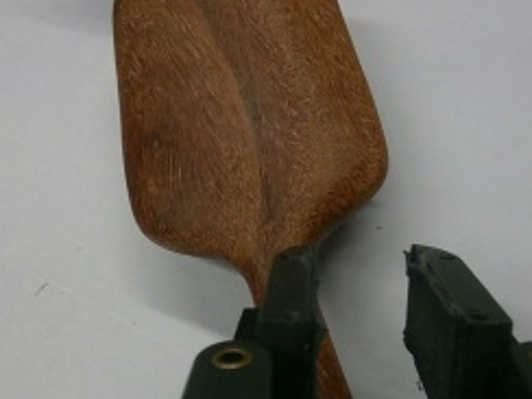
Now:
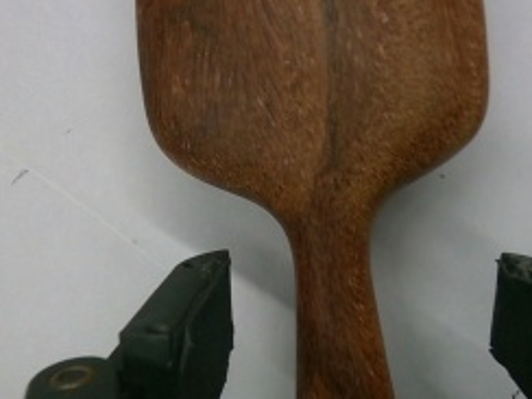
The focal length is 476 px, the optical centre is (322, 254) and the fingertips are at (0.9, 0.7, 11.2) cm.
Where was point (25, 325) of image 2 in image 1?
out of view
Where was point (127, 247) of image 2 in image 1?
[128, 328]
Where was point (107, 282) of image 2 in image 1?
[112, 359]
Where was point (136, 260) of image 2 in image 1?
[136, 337]
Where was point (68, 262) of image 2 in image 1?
[80, 349]
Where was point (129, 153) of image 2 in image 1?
[127, 257]
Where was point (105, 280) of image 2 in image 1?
[110, 358]
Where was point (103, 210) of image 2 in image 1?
[107, 303]
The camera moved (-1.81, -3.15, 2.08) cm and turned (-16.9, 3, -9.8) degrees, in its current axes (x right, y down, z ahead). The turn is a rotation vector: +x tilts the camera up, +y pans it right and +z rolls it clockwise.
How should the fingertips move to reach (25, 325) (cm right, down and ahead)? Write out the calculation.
In image 1: out of view, so can't triangulate
Estimated depth ≈ 12.9 cm
Right of the camera = (x − centre x) × depth ÷ focal length = (25 − 322) × 12.9 ÷ 476 = -8.0 cm
Down from the camera = (y − centre y) × depth ÷ focal length = (325 − 254) × 12.9 ÷ 476 = 1.9 cm
From the fingertips = (right, down, depth) − fingertips = (-8.0, 1.9, 12.9) − (0.9, 0.7, 11.2) = (-8.9, 1.2, 1.7) cm
If I closed now, would that point be between the fingertips? no
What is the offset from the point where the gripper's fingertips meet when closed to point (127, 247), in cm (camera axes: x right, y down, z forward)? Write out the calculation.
In image 1: (128, 328)
Lens distortion: small
With the camera's turn undone = (128, 328) rotated by (16.9, -3, 9.8) degrees = (99, 150)
Shift in y = 150 − 247 = -97 px
Pixels from centre = 150 − 254 = -104 px
Depth = (focal length × move down − pixels from centre × move ahead) ÷ shift = (476 × (-3.15) − (-104) × 2.08) ÷ (-97) = (-1499.4 − (-216.32)) ÷ (-97) = -1283.08 ÷ (-97) = 13.2 cm
Right of the camera = (x − centre x) × depth ÷ focal length = (127 − 322) × 13.2 ÷ 476 = -5.4 cm
Down from the camera = (y − centre y) × depth ÷ focal length = (247 − 254) × 13.2 ÷ 476 = -0.2 cm
From the fingertips = (right, down, depth) − fingertips = (-5.4, -0.2, 13.2) − (0.9, 0.7, 11.2) = (-6.3, -0.9, 2.0) cm
If I closed now, would that point be between the fingertips? no
